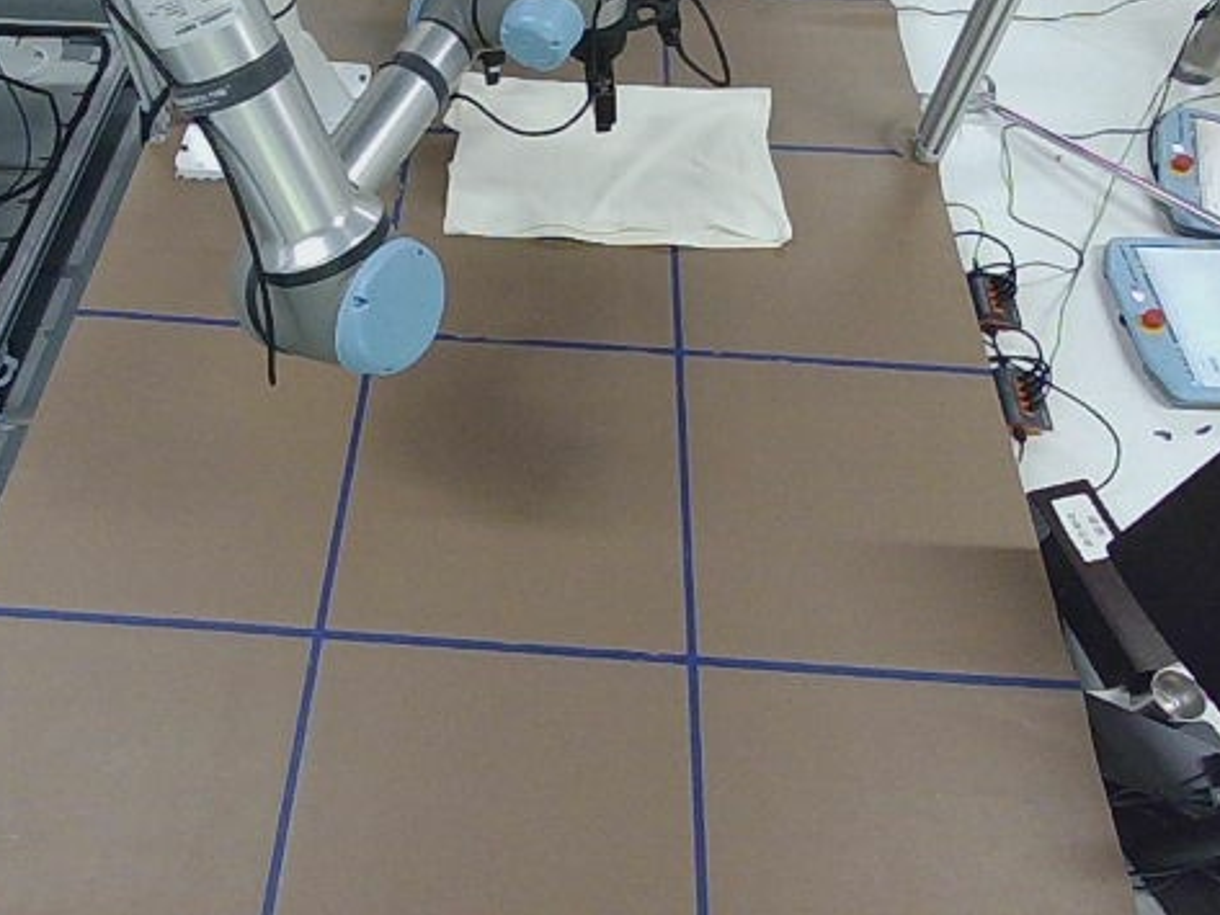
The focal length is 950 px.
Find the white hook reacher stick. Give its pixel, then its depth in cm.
(989, 96), 165.8 cm
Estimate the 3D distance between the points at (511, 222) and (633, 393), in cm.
32.2
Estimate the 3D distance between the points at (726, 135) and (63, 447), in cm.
101.8
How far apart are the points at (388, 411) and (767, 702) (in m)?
0.545
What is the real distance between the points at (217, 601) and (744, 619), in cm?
57.3
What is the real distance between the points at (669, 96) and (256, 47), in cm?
95.7
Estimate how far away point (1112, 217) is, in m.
1.515
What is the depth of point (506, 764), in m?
0.944
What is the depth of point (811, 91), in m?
1.529
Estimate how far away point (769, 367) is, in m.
1.224
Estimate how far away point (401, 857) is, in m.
0.896
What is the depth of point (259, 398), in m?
1.191
